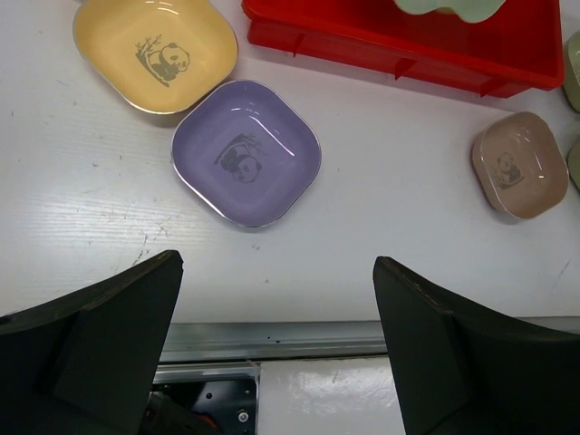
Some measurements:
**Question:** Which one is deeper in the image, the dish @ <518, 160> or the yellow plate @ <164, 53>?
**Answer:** The dish

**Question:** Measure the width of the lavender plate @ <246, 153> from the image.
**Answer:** 14.4 cm

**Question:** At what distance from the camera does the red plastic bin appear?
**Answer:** 53.6 cm

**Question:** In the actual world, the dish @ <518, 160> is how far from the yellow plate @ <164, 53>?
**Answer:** 51.5 cm

